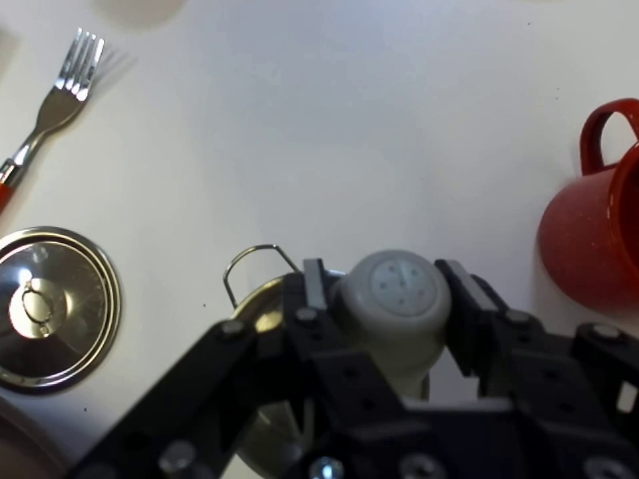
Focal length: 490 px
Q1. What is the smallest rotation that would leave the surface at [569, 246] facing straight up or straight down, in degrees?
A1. 84°

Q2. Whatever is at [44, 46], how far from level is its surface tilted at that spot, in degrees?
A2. 0°

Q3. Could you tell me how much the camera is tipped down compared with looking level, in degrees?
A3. 82°

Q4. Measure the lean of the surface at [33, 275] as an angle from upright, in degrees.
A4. 89°

